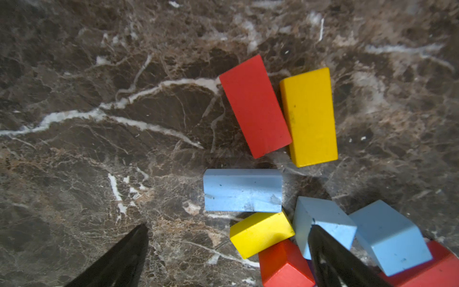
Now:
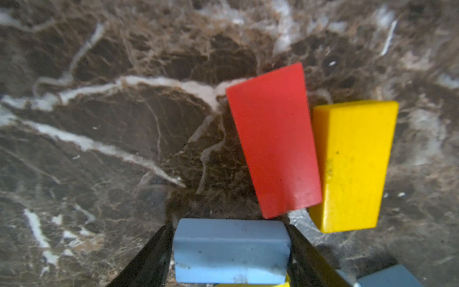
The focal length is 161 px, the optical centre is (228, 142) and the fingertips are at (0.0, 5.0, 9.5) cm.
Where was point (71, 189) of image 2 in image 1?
[134, 157]
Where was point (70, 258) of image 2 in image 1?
[133, 208]
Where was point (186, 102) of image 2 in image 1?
[199, 91]
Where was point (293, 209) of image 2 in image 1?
[273, 150]
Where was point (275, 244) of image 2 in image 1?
[271, 178]
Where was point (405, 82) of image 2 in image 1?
[341, 55]
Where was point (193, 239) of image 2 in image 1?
[216, 176]
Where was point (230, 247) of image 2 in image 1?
[240, 181]
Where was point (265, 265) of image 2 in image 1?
[265, 195]
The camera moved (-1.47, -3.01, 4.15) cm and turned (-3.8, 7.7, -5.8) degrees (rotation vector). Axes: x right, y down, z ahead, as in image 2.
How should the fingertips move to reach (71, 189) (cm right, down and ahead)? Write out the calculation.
Same point in image 1: (134, 157)
Lens distortion: small
Corrected for the turn = (134, 157) rotated by (3.8, -7.7, 5.8) degrees = (102, 136)
Disparity in y = 136 - 189 = -53 px
Pixels from centre = 136 - 142 = -6 px
Depth = (focal length * move down - pixels from centre * move ahead) / disparity = (161 * (-3.01) - (-6) * 4.15) / (-53) = (-484.61 - (-24.9)) / (-53) = -459.71 / (-53) = 8.7 cm
Right of the camera = (x - centre x) * depth / focal length = (71 - 228) * 8.7 / 161 = -8.5 cm
Down from the camera = (y - centre y) * depth / focal length = (189 - 142) * 8.7 / 161 = 2.5 cm
From the fingertips = (right, down, depth) - fingertips = (-8.5, 2.5, 8.7) - (0.0, 5.0, 9.5) = (-8.5, -2.5, -0.8) cm
Between the fingers? no
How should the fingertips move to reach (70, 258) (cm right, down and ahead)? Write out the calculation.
Same point in image 1: (133, 208)
Lens distortion: small
Corrected for the turn = (133, 208) rotated by (3.8, -7.7, 5.8) degrees = (98, 190)
Disparity in y = 190 - 258 = -68 px
Pixels from centre = 190 - 142 = 48 px
Depth = (focal length * move down - pixels from centre * move ahead) / disparity = (161 * (-3.01) - 48 * 4.15) / (-68) = (-484.61 - 199.2) / (-68) = -683.81 / (-68) = 10.1 cm
Right of the camera ~ -10.0 cm
Down from the camera ~ 6.8 cm
From the fingertips = (right, down, depth) - fingertips = (-10.0, 6.8, 10.1) - (0.0, 5.0, 9.5) = (-10.0, 1.8, 0.6) cm
Between the fingers? no
